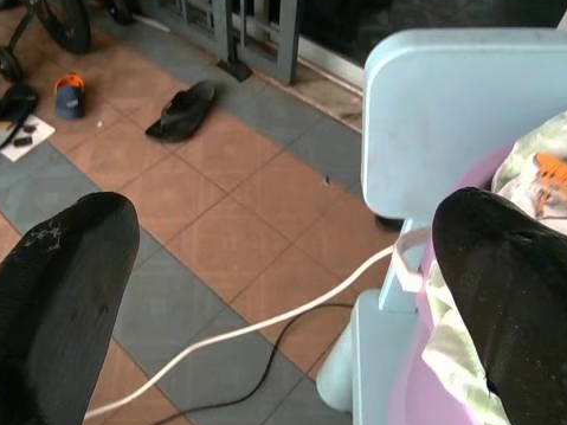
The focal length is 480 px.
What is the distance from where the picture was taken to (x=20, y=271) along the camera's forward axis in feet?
0.212

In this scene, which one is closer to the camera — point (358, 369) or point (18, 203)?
point (358, 369)

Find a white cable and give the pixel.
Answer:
[233,335]

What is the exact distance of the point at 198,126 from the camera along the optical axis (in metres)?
1.172

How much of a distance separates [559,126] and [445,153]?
93 millimetres

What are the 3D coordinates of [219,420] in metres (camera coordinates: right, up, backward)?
(-0.109, -0.353, -0.822)

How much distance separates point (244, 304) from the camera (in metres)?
0.932

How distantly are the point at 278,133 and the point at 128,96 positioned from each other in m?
0.413

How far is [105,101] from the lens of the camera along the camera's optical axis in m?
1.211

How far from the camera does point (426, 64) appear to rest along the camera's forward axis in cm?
36.8

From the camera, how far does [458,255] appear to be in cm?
9.5

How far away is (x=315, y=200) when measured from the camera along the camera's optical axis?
1067 millimetres

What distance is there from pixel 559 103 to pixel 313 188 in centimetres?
71.7

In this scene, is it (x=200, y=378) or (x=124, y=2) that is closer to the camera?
(x=200, y=378)

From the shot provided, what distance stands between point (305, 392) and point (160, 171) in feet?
1.886

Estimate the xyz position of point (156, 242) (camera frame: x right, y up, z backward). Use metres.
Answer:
(-0.265, -0.061, -0.994)

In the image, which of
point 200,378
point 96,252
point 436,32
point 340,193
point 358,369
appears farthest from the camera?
point 340,193

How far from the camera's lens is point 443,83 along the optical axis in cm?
37.7
